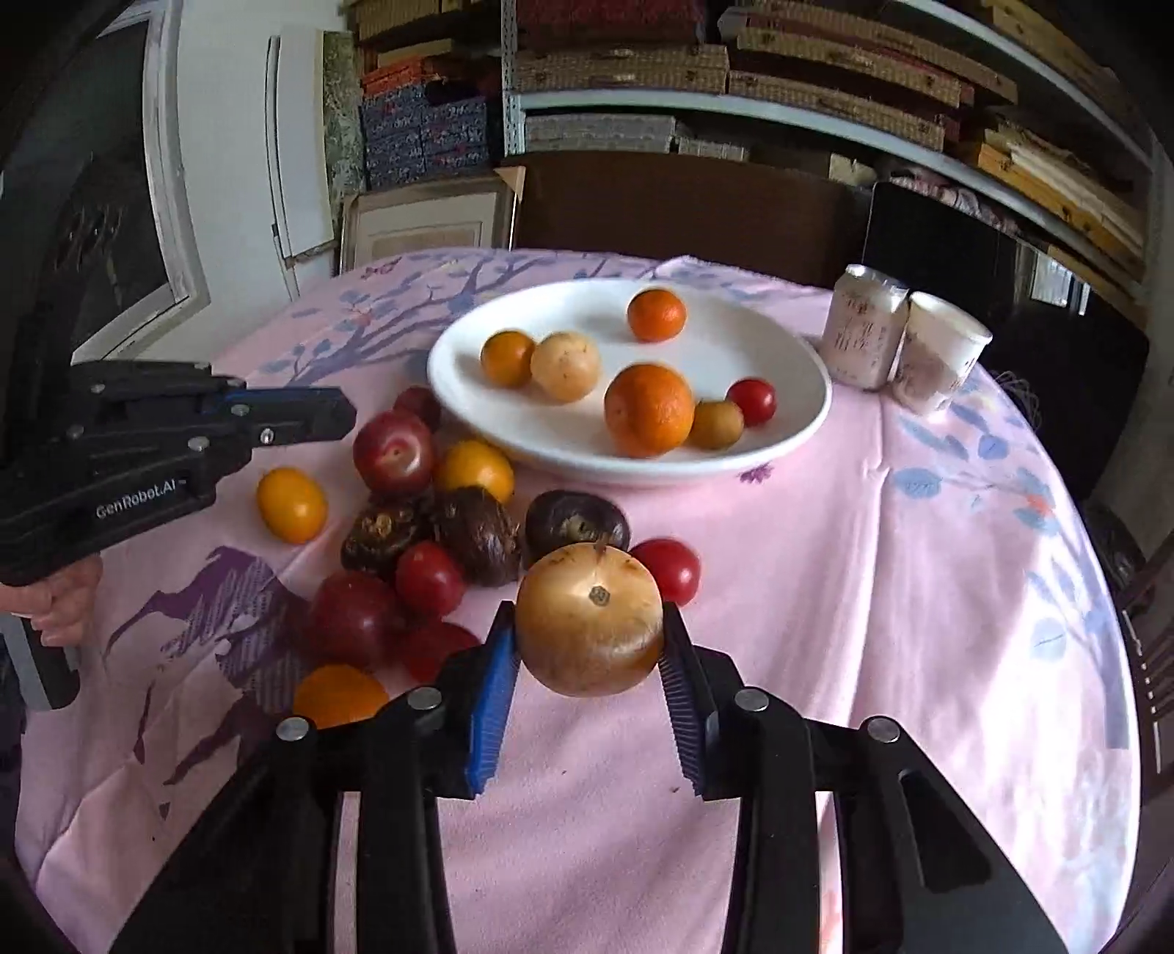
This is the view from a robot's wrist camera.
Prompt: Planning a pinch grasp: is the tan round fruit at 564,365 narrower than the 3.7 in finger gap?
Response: yes

